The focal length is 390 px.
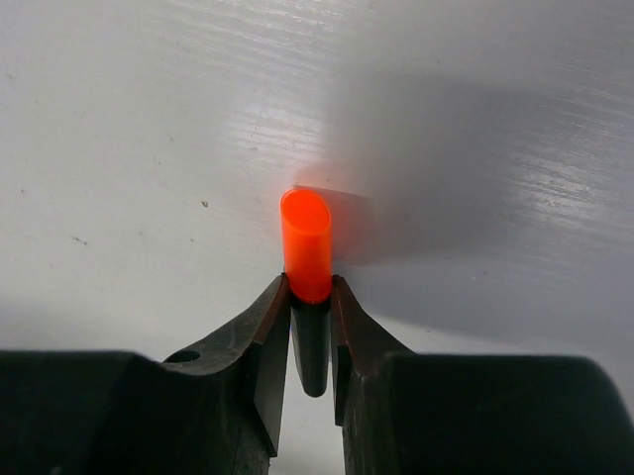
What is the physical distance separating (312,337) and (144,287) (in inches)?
3.74

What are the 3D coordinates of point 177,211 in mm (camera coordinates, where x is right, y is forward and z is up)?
(-59, 155, 9)

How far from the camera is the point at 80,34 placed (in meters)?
0.117

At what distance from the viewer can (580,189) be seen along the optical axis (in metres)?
0.117

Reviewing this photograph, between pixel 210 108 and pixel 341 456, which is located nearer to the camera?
pixel 341 456

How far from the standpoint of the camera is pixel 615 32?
0.298 ft

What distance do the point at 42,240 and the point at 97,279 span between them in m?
0.031

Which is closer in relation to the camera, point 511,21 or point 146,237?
point 511,21

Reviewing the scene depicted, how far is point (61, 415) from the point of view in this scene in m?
0.031

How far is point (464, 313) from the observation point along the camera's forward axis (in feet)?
0.521

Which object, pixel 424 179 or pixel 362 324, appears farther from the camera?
pixel 424 179

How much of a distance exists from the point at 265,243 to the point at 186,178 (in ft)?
0.128

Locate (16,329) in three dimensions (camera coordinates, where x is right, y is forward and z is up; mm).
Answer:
(-200, 248, -61)

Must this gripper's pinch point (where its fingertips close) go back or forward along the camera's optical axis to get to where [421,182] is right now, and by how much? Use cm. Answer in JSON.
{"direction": "back", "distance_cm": 2.3}

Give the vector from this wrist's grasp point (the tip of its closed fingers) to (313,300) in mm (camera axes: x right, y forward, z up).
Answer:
(1, -8, -5)

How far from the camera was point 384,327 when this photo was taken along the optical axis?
0.174 meters

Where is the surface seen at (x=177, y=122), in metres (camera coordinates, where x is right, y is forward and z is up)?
(-0.050, 0.130, 0.038)

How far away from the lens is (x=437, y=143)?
11.7cm

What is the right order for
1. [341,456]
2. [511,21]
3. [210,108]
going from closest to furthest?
[341,456] < [511,21] < [210,108]

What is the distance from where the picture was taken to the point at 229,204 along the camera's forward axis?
0.484 ft

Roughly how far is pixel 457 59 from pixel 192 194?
0.334 ft

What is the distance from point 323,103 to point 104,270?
143 millimetres

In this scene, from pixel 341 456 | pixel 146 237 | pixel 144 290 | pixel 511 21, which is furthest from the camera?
pixel 144 290

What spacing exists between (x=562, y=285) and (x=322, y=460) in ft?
0.734

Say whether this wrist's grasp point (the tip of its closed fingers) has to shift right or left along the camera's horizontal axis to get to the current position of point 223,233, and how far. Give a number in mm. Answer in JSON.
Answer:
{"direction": "left", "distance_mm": 36}

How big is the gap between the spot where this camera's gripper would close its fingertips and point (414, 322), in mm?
52

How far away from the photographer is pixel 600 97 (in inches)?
3.94
